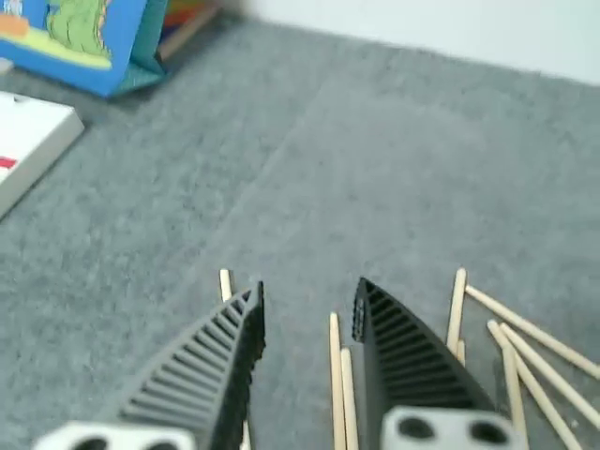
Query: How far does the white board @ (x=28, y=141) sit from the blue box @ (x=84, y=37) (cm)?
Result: 10.5
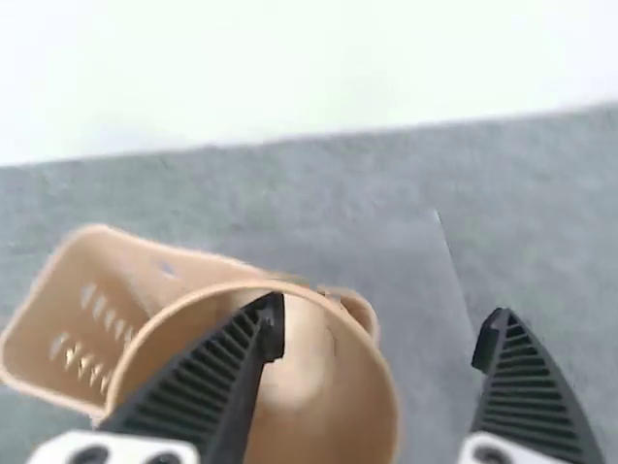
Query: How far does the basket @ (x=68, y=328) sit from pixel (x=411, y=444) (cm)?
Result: 23.5
